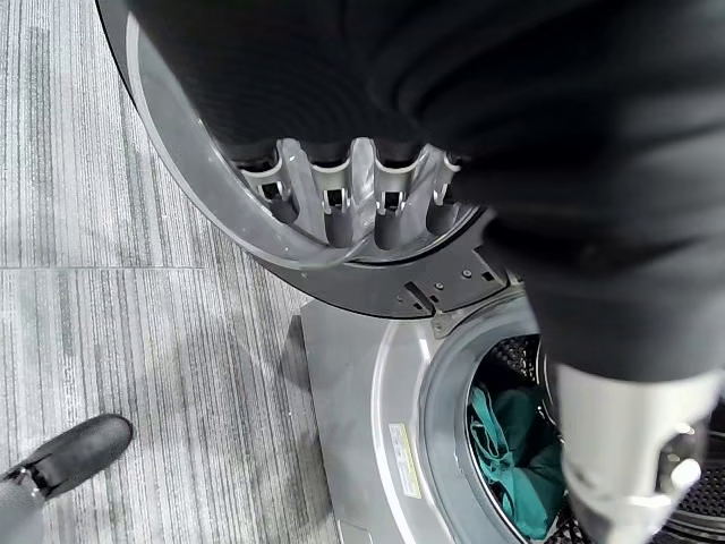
I need the actual distance from the surface at (252, 93) to the surface at (476, 408), not the on-screen one. Measure in cm. No need to be exact. Spell it out.
=> forty-three centimetres
What's the depth of the surface at (252, 93) in this frame, in cm? No need to be exact. Spell it out.
=> seven centimetres
Give me the range from the camera to the surface at (37, 448). Measure in cm. No need to be exact. Spell it out.
=> forty-five centimetres
depth from camera for the surface at (84, 228)
Measure in cm. No need to be exact. Spell it out.
=> fifty-six centimetres
how much farther is the surface at (295, 469) compared to the surface at (407, 312)
Measure in cm. No need to be exact. Spell it out.
=> twenty-two centimetres
the surface at (476, 408) or the surface at (244, 146) nearer to camera
=> the surface at (244, 146)
Say how far the surface at (295, 469) is from the surface at (407, 312). Measure in cm. No need to be exact. Spell it out.
=> thirty-nine centimetres
